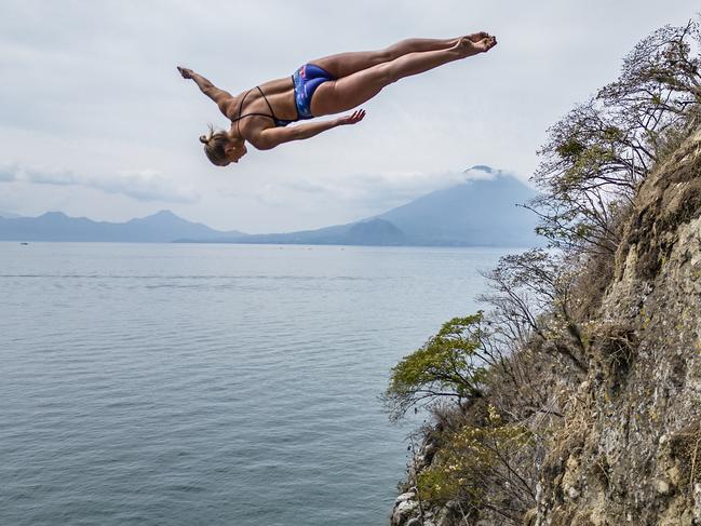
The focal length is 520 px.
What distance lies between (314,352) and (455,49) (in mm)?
45424

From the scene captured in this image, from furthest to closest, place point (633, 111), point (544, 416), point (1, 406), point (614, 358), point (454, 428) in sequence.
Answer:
point (1, 406) → point (454, 428) → point (633, 111) → point (544, 416) → point (614, 358)

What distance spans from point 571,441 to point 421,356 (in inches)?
745

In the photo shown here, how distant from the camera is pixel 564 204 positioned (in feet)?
67.3

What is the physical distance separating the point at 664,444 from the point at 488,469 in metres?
14.9

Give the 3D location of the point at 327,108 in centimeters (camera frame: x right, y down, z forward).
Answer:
(-19, -132, 441)

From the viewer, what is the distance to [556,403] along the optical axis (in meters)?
14.4

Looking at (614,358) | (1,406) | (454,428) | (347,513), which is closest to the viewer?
(614,358)

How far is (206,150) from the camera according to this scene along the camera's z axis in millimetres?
4806

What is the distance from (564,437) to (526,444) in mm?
9018

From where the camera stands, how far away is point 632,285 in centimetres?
767

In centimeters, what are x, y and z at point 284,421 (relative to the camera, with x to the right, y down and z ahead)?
(-395, 951, 3105)

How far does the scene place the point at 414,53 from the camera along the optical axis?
13.3 feet

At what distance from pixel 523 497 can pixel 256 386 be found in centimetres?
2359

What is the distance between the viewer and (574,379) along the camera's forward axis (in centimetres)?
1367

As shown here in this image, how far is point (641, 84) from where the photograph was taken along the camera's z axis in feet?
59.0

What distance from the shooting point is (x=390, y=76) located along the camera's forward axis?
399 centimetres

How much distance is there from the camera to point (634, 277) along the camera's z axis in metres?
7.72

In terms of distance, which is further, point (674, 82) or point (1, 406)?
point (1, 406)

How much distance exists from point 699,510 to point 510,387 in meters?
20.9

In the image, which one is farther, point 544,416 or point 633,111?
point 633,111

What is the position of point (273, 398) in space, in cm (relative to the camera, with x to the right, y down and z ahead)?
(-515, 907, 3482)
